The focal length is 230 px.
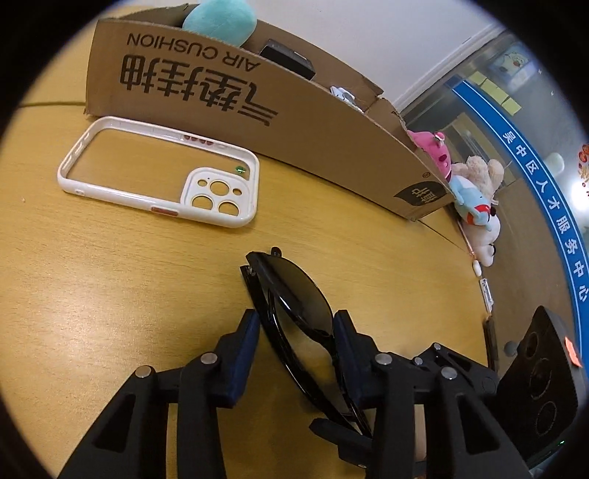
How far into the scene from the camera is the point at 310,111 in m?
0.144

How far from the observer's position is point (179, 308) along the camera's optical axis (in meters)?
0.106

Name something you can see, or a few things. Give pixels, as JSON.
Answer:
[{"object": "glass partition", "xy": [515, 122]}]

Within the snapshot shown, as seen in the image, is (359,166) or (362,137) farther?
(359,166)

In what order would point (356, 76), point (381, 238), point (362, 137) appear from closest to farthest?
point (362, 137) < point (381, 238) < point (356, 76)

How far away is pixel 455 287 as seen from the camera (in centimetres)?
34.8

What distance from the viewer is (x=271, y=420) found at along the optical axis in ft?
0.343

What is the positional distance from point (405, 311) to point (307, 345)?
13.4 centimetres

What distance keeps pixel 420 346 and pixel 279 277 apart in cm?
19.6

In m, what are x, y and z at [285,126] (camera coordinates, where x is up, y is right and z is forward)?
(0.100, -0.008, 0.156)

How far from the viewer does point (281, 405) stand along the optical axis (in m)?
0.113

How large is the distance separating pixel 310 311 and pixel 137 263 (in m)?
0.098

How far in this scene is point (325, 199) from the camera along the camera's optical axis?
0.698 ft

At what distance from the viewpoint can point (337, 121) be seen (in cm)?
15.2

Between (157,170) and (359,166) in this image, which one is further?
(359,166)

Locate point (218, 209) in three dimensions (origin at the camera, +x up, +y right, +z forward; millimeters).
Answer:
(30, -51, 142)

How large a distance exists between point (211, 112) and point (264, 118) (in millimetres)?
41

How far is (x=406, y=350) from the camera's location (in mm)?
193
